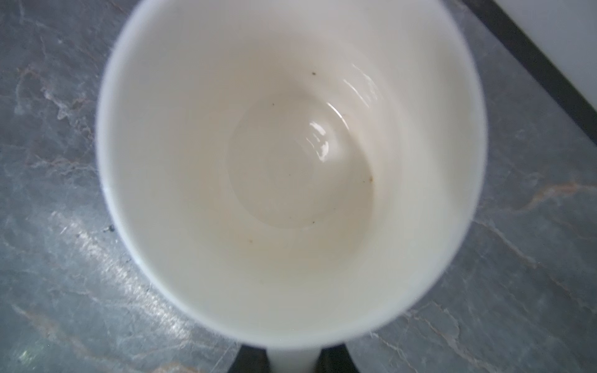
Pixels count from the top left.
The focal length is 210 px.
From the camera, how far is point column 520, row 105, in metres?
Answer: It's about 0.139 metres away.
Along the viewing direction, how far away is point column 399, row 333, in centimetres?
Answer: 13.6 centimetres, roughly.
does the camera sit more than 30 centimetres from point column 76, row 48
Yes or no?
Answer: no
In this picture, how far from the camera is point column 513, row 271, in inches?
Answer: Looks like 5.5 inches.
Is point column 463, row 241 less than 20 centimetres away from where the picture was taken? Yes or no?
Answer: yes
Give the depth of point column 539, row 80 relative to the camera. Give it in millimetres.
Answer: About 141 millimetres.
